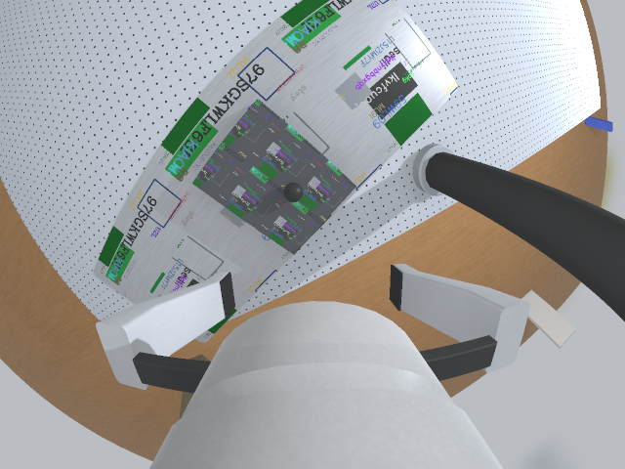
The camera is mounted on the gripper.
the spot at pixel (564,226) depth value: 5.6 inches
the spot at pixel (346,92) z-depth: 12.7 inches
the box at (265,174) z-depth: 12.3 inches
